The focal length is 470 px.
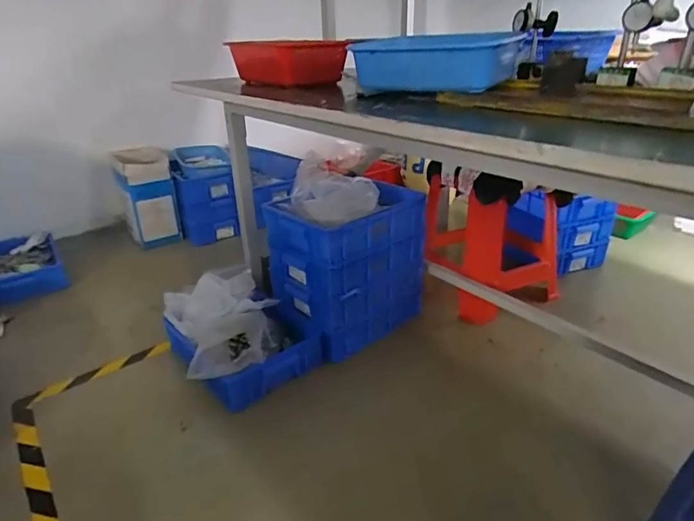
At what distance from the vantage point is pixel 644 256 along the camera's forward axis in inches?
85.36

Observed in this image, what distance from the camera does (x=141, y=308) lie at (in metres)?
1.711

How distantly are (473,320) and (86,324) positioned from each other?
1.349 m

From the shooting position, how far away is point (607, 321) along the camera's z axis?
157.8 cm

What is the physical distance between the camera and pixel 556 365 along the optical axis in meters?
1.482

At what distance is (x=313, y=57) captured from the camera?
1.115 m

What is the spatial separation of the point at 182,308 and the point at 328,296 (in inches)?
18.62

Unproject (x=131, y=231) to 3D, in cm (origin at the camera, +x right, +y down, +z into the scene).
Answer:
(-107.8, -14.3, 234.7)

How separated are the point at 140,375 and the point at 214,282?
0.354m

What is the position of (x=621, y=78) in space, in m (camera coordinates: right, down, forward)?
(0.409, -0.271, 0.698)

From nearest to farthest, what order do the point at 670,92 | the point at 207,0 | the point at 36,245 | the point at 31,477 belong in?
the point at 670,92, the point at 31,477, the point at 36,245, the point at 207,0

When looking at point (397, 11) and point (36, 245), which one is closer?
point (397, 11)

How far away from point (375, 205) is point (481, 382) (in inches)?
26.86

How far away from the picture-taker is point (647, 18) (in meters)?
0.633

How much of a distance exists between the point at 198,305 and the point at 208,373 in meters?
0.380

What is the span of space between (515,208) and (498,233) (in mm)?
382

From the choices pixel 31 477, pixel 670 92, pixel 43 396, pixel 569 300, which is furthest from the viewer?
pixel 569 300

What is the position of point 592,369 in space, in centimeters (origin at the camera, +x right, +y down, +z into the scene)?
(75.6, 33.7, 144.4)

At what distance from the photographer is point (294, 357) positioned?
4.307ft

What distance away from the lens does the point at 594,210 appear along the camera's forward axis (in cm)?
165.0

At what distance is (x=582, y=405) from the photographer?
142.6cm

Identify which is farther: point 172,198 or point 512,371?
point 172,198

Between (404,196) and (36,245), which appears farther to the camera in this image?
(36,245)
